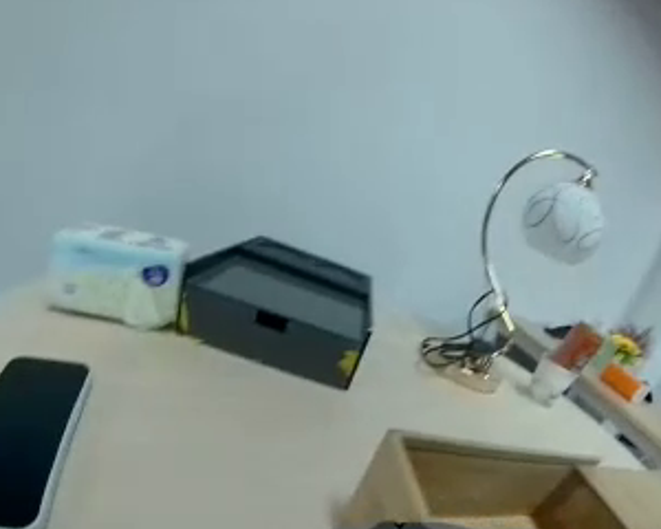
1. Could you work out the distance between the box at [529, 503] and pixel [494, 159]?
~45.7 inches
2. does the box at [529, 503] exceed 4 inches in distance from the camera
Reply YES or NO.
YES
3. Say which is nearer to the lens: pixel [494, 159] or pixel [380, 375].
Pixel [380, 375]
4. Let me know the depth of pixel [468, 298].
~48.9 inches
